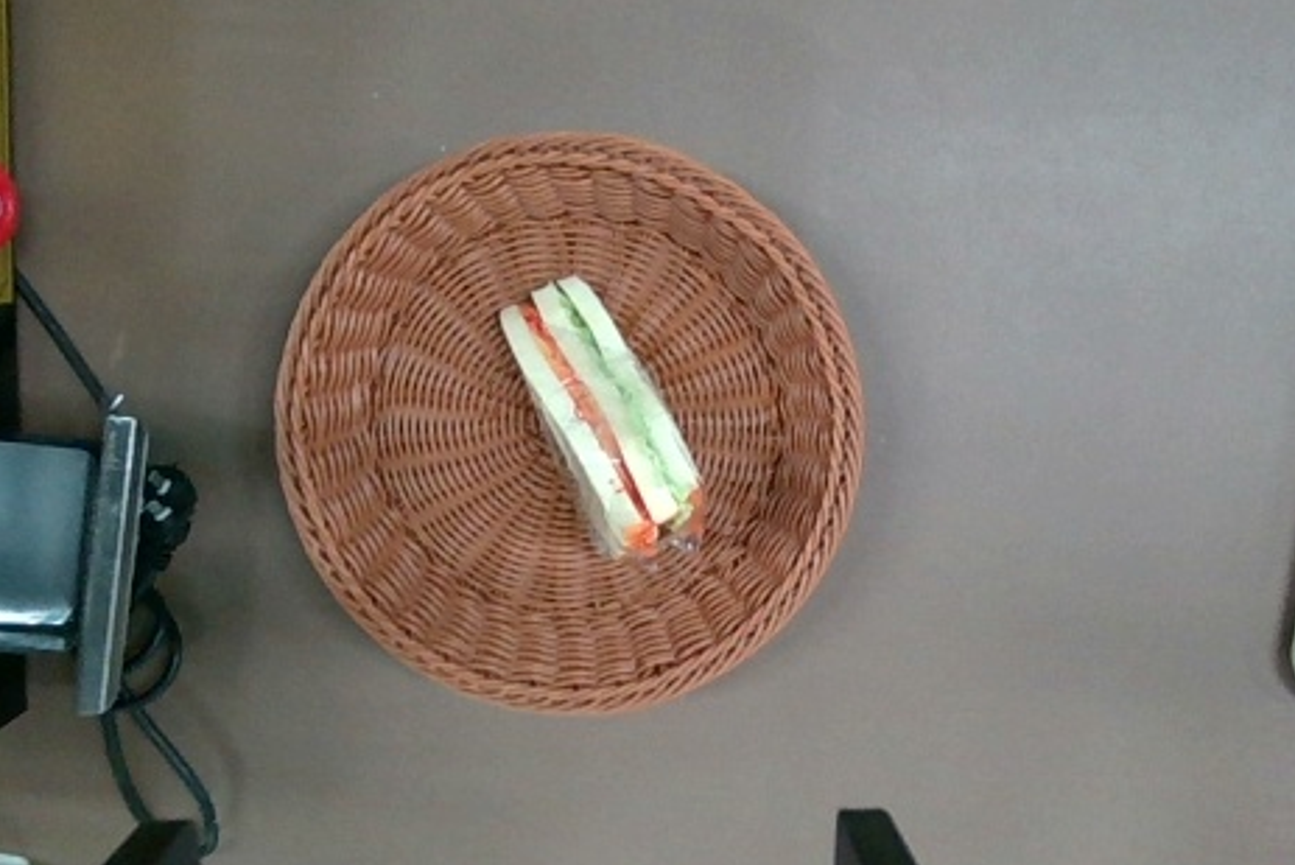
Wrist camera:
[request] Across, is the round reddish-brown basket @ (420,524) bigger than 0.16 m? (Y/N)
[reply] Y
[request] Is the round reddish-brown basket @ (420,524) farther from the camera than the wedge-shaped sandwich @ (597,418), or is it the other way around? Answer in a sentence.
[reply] Between the round reddish-brown basket @ (420,524) and the wedge-shaped sandwich @ (597,418), the more distant from the lens is the round reddish-brown basket.
